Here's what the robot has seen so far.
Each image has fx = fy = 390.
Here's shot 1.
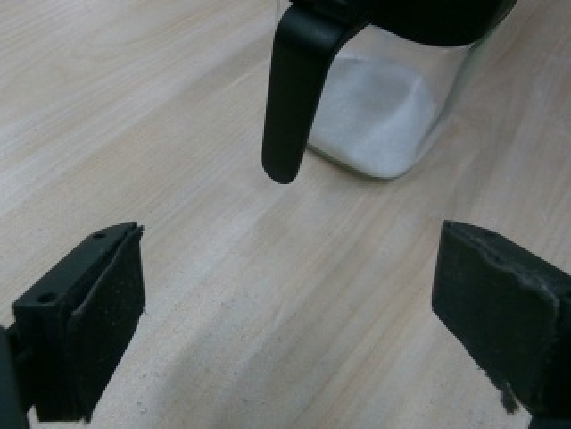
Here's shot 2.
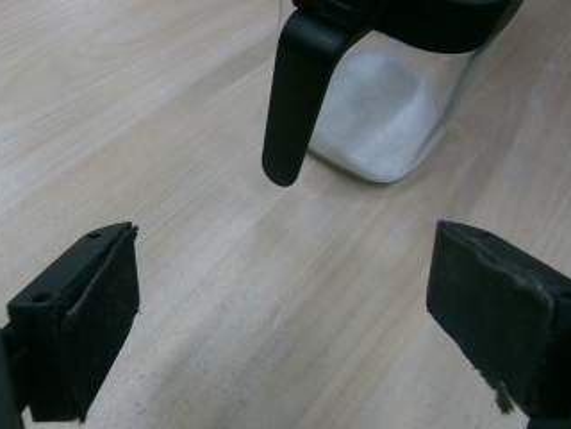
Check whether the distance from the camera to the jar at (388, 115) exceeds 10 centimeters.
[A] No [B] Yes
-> B
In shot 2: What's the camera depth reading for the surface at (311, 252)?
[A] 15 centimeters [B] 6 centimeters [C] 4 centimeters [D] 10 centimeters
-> A
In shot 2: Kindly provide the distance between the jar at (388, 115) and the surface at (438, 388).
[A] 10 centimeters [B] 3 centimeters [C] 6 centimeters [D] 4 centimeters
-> A
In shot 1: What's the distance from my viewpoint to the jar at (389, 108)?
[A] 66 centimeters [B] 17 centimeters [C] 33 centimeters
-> B
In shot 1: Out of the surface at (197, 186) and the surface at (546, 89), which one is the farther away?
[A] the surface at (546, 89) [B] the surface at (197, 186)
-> A
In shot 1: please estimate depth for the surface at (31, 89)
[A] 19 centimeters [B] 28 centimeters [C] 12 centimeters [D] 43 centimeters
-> A
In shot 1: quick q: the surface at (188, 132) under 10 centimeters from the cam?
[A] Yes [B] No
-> B
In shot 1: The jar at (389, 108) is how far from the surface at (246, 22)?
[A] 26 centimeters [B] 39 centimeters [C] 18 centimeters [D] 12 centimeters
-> D
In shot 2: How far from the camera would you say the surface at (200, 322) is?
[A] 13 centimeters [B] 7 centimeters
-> A
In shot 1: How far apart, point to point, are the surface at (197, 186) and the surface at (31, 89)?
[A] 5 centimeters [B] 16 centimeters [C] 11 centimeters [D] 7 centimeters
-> C
